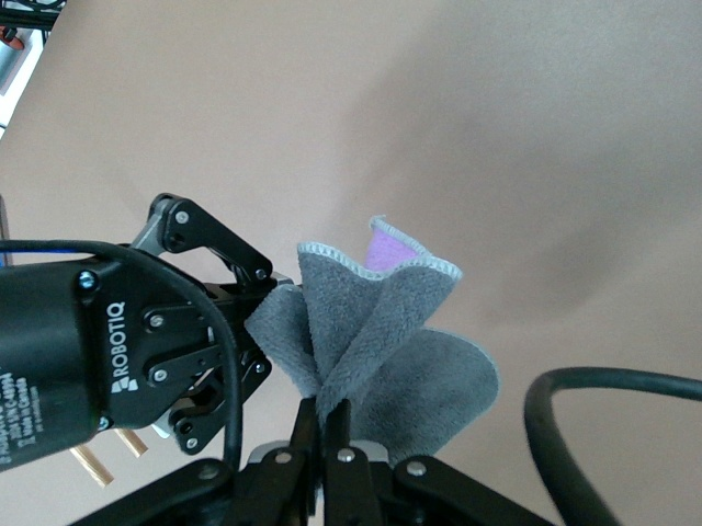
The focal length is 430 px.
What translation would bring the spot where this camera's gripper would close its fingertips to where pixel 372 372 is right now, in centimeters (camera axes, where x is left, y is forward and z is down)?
(-1.8, 0.4, -1.7)

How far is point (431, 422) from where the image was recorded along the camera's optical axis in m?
0.179

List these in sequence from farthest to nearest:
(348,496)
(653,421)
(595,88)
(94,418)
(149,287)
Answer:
(653,421), (595,88), (149,287), (94,418), (348,496)

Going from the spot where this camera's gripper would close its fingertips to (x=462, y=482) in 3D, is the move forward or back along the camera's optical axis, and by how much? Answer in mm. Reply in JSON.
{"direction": "back", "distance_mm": 61}

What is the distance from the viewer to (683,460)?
38.1 centimetres

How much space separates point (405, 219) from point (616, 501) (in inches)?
13.52

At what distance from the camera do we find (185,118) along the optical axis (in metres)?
0.485

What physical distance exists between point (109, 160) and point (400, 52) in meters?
0.389

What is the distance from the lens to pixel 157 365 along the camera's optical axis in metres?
0.187

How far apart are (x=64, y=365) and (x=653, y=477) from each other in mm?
481

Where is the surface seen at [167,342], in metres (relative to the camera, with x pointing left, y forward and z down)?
(0.084, 0.190, 0.035)

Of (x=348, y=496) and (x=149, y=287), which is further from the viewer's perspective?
(x=149, y=287)

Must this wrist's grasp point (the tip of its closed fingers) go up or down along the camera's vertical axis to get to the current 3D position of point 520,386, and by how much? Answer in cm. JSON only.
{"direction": "down", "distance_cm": 6.2}

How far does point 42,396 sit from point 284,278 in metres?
0.103

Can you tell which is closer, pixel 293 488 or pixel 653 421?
pixel 293 488

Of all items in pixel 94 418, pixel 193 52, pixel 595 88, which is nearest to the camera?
pixel 94 418

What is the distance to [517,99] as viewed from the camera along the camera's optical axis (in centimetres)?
36.8

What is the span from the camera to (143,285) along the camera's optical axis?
0.178 m

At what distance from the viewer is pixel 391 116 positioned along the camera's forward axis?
0.408 meters

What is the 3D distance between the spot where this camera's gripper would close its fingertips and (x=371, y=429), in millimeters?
26

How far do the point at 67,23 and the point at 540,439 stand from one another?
65.5 cm

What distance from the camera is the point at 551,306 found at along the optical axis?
1.299 feet

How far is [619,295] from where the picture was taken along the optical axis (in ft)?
1.227

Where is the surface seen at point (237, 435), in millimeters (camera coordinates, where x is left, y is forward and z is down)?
(50, 183, 74)

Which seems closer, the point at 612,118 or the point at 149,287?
the point at 149,287

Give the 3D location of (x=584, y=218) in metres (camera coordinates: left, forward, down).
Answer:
(-0.202, 0.371, -0.041)

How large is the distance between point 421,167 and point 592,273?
18.3 centimetres
